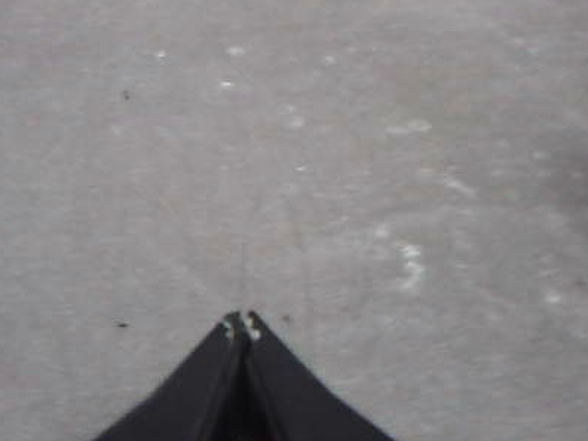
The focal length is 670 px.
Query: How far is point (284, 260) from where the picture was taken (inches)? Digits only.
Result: 13.7
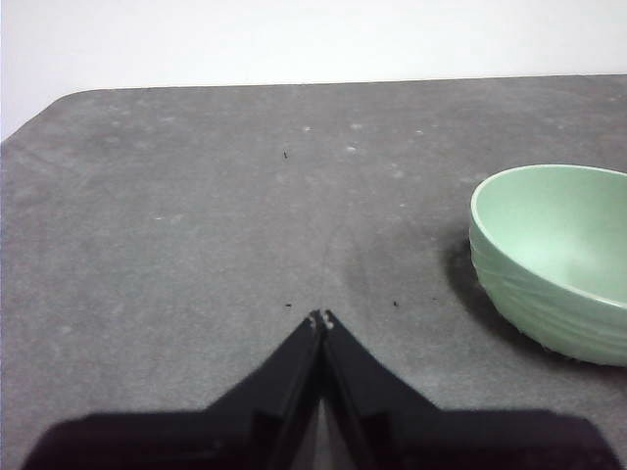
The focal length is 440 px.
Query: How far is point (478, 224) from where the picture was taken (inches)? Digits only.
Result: 10.1
